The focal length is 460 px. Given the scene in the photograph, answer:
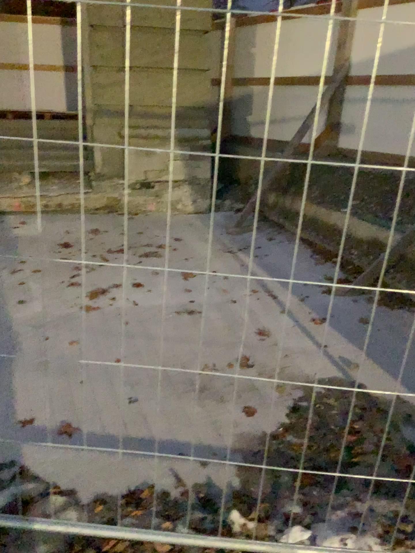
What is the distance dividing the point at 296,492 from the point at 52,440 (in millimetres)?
1122

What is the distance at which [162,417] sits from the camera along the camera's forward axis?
2.35 meters

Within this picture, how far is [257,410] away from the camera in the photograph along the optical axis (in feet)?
8.02

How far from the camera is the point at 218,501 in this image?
1855 millimetres

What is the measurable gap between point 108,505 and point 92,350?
3.84 ft

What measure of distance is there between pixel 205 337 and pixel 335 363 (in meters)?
0.86

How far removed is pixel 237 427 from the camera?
2.31 metres

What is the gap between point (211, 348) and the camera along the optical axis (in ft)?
9.92

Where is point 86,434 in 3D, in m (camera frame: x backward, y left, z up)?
(-2.18, 0.57, -0.78)

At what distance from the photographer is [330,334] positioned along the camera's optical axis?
3.26 metres

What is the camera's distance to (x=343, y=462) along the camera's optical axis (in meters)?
2.08

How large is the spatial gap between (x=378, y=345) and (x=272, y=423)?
1.22 meters

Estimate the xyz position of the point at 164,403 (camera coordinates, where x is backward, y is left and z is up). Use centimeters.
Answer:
(-244, 23, -71)

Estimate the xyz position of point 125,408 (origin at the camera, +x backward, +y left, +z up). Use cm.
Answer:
(-237, 42, -72)

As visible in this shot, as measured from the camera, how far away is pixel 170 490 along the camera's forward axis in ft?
6.27

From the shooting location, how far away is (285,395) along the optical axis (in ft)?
8.52

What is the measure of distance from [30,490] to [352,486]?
1.34 metres
